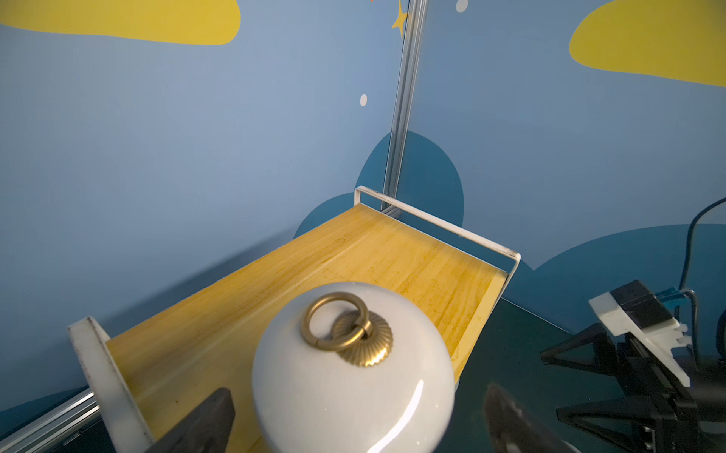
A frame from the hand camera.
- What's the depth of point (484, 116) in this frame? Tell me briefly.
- Measured from the camera, point (484, 116) is 61.8 cm away.
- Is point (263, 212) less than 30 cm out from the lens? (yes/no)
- No.
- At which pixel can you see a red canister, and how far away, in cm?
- I can't see the red canister here.
